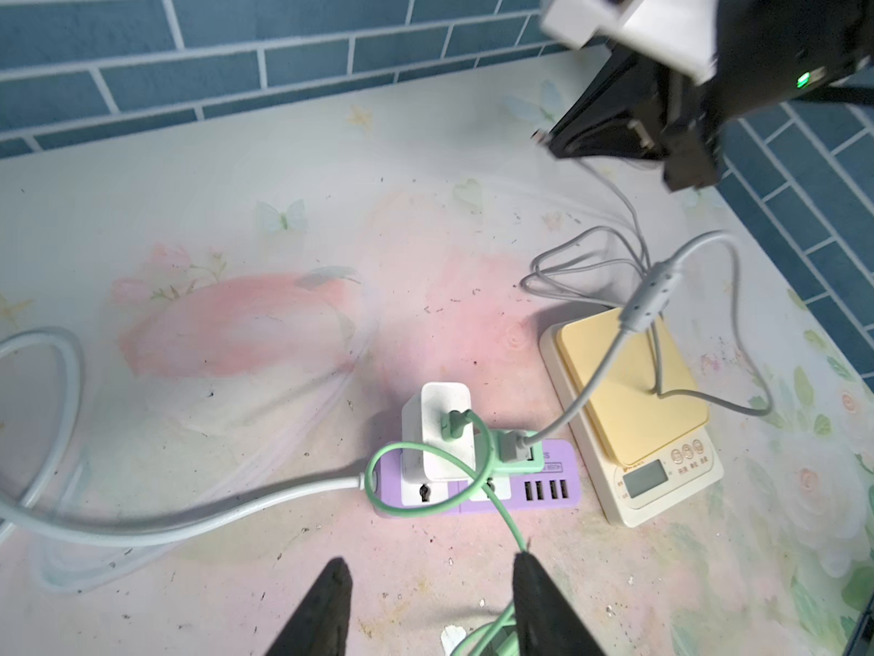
What is the fingertip distance to the purple power strip at <559, 493>?
Answer:
218 mm
distance from fingertips to the yellow electronic scale at <632, 386>?
Answer:
297 mm
